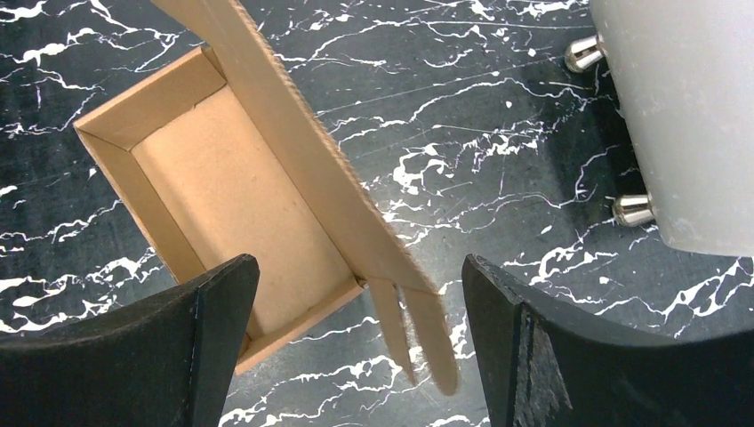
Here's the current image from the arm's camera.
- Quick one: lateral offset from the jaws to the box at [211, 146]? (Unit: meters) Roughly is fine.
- 0.11 m left
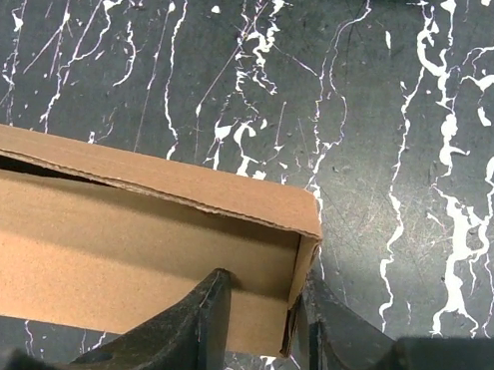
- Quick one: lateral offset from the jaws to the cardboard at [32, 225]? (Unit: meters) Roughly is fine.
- 0.08 m left
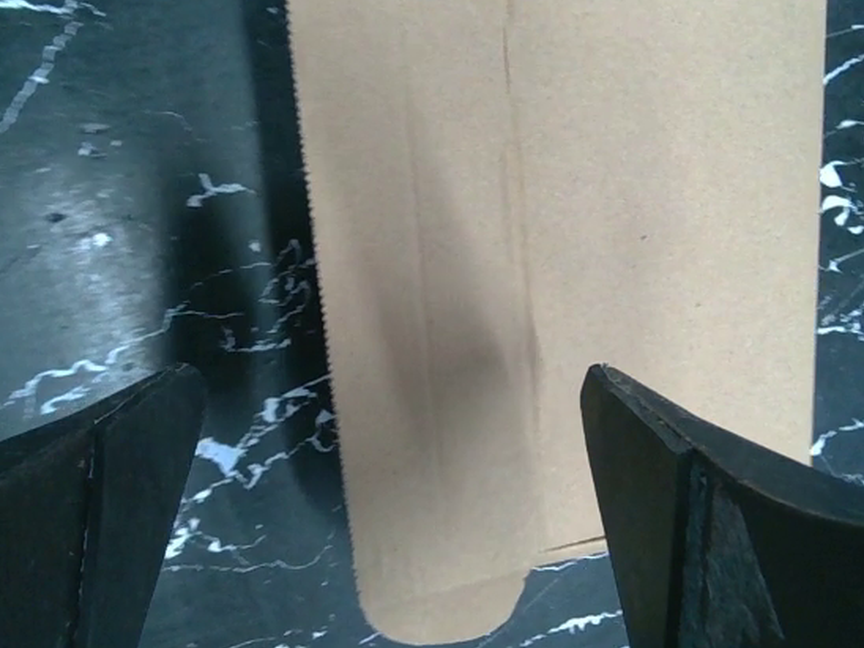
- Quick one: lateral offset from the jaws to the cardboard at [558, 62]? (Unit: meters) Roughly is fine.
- 0.04 m right
